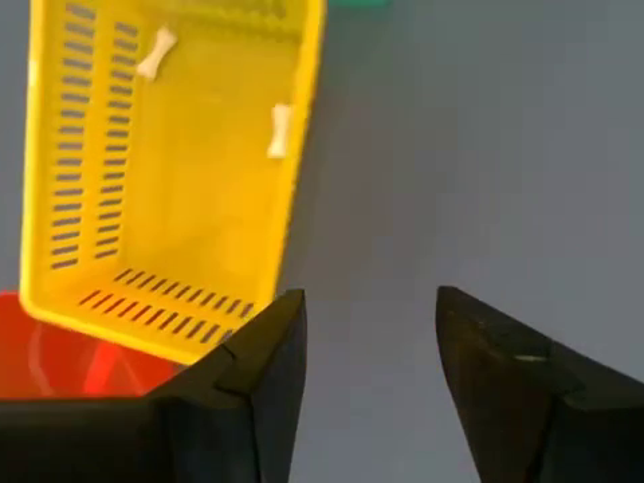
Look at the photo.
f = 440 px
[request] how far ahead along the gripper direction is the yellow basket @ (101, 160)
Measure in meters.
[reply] About 0.11 m.
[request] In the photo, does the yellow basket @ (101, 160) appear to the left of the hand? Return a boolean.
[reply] true
